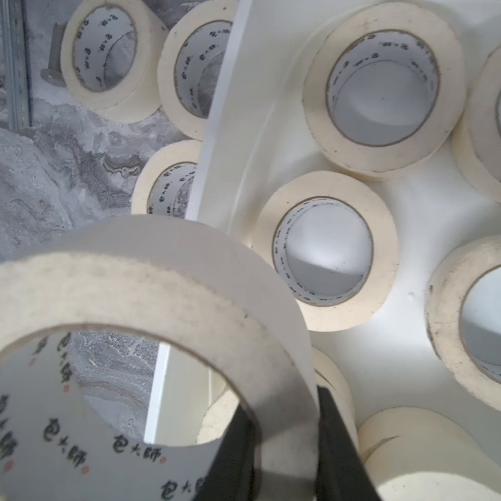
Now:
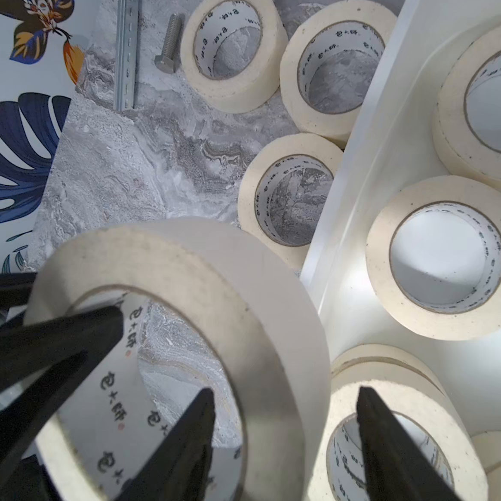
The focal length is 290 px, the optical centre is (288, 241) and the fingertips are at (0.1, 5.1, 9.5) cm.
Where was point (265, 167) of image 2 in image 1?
[154, 178]
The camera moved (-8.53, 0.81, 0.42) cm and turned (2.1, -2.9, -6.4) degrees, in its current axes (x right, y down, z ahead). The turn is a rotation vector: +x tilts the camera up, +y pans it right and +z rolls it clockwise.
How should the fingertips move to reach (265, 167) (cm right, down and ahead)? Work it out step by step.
Same point in image 1: (154, 178)
Lens distortion: small
Corrected for the turn = (154, 178) rotated by (-2.1, 2.9, 6.4) degrees = (179, 177)
Shift in x = 179 - 265 = -86 px
Pixels from centre = 179 - 288 = -109 px
Depth = (focal length · move right - pixels from centre · move ahead) / shift = (290 · (-8.53) - (-109) · 0.42) / (-86) = (-2473.7 - (-45.78)) / (-86) = -2427.92 / (-86) = 28.2 cm
Right of the camera ≈ -2.2 cm
Down from the camera ≈ -6.7 cm
Offset = (right, down, depth) - fingertips = (-2.2, -6.7, 28.2) - (0.1, 5.1, 9.5) = (-2.3, -11.8, 18.7) cm
Between the fingers? no
